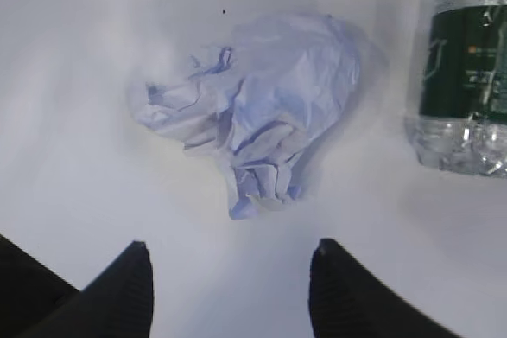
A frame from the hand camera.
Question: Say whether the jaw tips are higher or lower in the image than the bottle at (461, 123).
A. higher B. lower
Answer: B.

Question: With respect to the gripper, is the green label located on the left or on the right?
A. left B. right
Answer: B.

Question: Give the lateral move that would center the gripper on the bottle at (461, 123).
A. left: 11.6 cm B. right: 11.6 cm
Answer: B.

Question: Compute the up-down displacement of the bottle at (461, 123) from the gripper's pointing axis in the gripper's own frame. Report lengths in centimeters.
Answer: Up: 0.5 cm

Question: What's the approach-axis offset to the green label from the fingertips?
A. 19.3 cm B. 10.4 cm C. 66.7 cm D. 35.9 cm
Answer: B.

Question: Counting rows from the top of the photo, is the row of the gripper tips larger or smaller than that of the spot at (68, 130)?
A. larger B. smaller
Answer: A.

